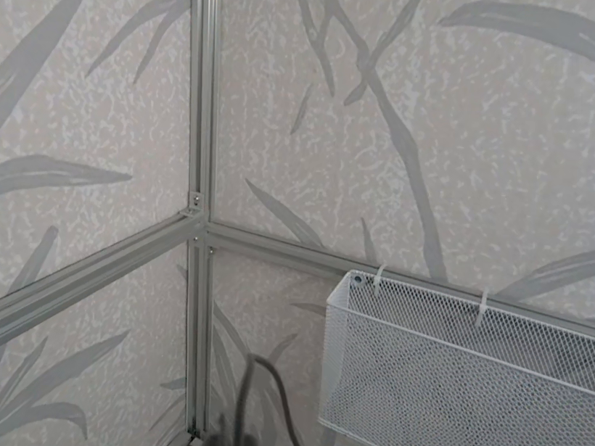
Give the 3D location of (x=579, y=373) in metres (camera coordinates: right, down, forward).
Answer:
(0.310, 0.154, 0.613)

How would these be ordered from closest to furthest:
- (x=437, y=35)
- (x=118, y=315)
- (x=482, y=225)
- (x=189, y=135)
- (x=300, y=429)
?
(x=437, y=35) → (x=482, y=225) → (x=118, y=315) → (x=189, y=135) → (x=300, y=429)

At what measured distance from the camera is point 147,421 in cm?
81.9

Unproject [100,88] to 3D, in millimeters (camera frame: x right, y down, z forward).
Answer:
(-245, -155, 563)

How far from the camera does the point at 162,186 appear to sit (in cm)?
71.6

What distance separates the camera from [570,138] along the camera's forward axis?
0.58 metres

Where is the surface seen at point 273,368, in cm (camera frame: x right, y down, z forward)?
(-4.7, 22.6, 84.5)

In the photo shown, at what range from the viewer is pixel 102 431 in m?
0.71

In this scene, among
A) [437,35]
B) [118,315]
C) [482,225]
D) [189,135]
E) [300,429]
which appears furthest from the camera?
[300,429]

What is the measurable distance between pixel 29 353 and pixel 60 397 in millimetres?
93

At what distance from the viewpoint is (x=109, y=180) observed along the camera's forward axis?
0.61 m

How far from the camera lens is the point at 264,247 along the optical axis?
2.491 feet

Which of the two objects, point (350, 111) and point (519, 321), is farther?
point (350, 111)

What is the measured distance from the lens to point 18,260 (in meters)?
0.51

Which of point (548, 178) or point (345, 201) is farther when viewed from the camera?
point (345, 201)

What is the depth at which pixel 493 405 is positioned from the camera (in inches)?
23.23

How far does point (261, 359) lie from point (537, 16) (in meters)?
0.60

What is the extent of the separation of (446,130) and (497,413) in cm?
30.8

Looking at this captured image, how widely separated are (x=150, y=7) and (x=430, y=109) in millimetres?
382

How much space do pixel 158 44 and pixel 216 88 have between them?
0.12 metres

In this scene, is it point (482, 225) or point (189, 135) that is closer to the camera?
point (482, 225)

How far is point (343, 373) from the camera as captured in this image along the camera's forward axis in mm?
665

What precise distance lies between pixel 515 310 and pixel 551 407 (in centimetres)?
11.7
